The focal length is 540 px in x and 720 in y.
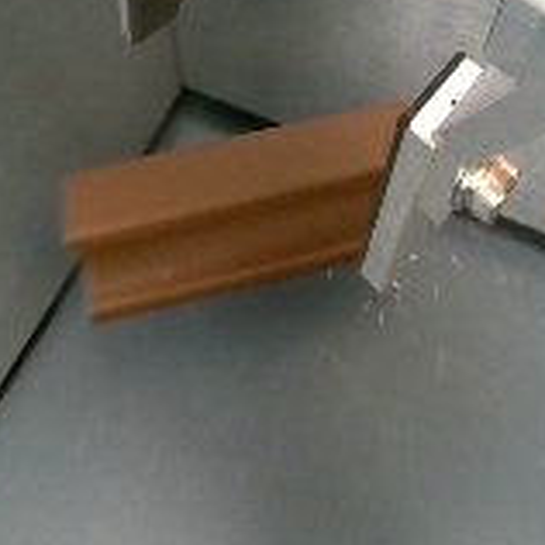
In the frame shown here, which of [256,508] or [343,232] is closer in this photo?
[256,508]

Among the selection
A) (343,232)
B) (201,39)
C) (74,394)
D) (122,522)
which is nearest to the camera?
(122,522)

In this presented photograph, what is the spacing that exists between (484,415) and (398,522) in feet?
0.168

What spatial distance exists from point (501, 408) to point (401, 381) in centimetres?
4.0

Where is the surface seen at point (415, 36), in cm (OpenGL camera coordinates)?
(6.9, 8.6, -26.4)

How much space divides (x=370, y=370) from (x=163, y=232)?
0.098 meters

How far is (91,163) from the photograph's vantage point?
0.254 meters

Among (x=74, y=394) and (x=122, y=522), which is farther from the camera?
(x=74, y=394)

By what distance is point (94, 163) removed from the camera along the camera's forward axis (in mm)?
256

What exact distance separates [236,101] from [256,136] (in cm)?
6.7

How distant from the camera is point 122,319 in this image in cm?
24.2

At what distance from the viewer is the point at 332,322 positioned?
0.246 meters

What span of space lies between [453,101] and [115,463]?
0.164 metres

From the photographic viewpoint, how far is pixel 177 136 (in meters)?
0.293

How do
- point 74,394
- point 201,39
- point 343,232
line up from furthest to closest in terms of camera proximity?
point 201,39
point 343,232
point 74,394

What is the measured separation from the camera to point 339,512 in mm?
210

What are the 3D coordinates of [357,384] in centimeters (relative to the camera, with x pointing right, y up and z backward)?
(3.5, -3.5, -23.3)

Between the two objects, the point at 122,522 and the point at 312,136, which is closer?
the point at 122,522

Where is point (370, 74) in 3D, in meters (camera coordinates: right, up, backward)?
(0.049, 0.074, -0.271)

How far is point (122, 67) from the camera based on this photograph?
27.0cm

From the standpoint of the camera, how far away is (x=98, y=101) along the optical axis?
0.850 feet

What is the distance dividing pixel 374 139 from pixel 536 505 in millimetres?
121

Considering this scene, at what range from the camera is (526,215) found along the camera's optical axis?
10.16 inches
